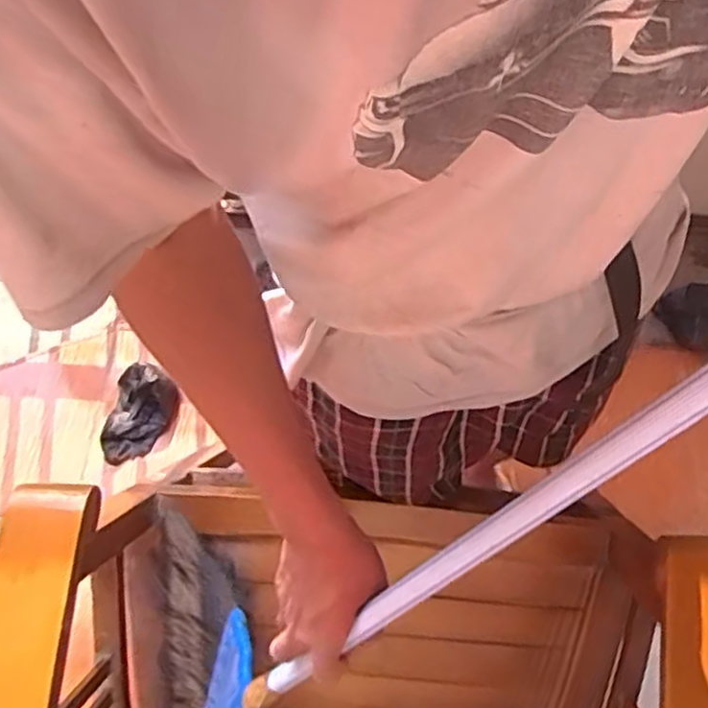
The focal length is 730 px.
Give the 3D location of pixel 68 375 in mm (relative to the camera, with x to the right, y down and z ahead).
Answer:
(-600, 45, 1622)

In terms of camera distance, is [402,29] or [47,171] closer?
[402,29]

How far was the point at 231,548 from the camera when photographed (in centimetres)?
87.2

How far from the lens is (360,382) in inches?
20.58

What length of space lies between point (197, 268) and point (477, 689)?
0.65 meters

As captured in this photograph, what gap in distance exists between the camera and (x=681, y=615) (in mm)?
584

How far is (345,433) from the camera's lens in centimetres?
63.3

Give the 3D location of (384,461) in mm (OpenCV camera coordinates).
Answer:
(30, 99, 672)

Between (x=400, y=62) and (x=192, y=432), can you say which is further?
(x=192, y=432)

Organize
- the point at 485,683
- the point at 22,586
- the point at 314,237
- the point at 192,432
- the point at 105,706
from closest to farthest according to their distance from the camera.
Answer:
the point at 314,237 < the point at 22,586 < the point at 105,706 < the point at 485,683 < the point at 192,432

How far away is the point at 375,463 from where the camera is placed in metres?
0.68

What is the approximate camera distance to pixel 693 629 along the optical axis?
57.7cm

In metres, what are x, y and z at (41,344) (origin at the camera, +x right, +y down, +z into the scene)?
(-0.671, -0.021, 1.662)

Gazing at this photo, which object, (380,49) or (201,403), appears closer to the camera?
(380,49)

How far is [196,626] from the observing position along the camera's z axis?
0.80 m

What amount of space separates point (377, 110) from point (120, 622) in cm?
67.0

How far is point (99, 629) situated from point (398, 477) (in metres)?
0.34

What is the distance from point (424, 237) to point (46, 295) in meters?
0.18

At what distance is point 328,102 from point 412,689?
755 millimetres

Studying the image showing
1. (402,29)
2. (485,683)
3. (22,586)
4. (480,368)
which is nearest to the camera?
(402,29)

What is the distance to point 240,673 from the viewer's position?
721 millimetres

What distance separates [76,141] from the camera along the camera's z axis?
25.2 cm

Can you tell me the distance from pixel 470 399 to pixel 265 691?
0.32m
